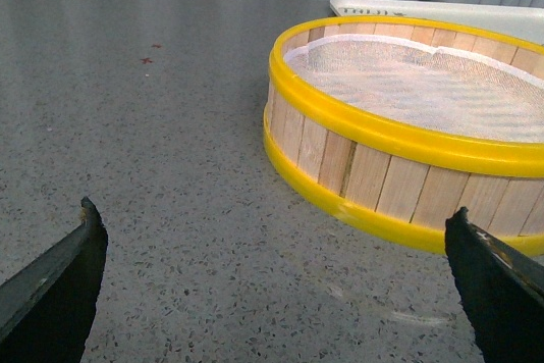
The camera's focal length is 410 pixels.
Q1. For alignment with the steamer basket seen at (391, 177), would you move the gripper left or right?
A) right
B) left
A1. A

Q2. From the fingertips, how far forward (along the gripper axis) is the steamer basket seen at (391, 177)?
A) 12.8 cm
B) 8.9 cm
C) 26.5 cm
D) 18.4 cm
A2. B

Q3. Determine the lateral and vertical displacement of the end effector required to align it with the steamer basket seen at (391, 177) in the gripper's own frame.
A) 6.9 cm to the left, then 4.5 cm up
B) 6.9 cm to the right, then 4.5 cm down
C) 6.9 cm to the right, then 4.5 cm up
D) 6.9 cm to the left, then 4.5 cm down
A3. B

